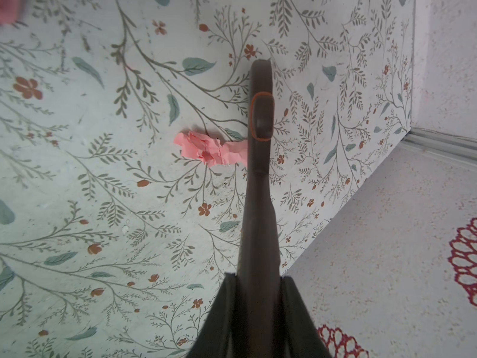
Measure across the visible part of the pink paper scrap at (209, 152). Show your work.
True span ≈ 3.2 cm
Endpoints: (208, 166), (212, 138)
Span in the image = sqrt((212 - 208)^2 + (166 - 138)^2) = 28 px
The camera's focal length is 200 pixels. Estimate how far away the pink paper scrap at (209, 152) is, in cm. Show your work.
Distance = focal length * true span / span in the image = 200 * 3.2 / 28 = 22.9 cm
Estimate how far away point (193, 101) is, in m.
0.20
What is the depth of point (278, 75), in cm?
24.4
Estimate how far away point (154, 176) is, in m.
0.21
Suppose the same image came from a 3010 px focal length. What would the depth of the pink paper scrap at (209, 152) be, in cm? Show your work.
Distance = focal length * true span / span in the image = 3010 * 3.2 / 28 = 344.0 cm
